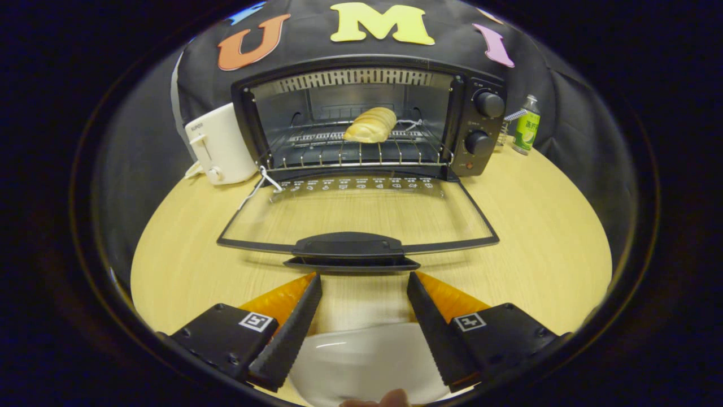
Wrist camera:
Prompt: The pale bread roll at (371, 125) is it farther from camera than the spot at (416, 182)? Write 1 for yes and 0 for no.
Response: 0

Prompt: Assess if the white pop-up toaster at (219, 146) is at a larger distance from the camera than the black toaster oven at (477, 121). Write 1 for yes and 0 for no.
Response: 1

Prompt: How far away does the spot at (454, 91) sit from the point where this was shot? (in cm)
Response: Maybe 15 centimetres.

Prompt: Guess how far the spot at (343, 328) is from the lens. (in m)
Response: The camera is 0.11 metres from the spot at (343, 328).

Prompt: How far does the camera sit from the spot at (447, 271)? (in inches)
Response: Roughly 6 inches.

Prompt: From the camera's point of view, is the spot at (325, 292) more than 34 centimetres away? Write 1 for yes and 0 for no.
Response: 0

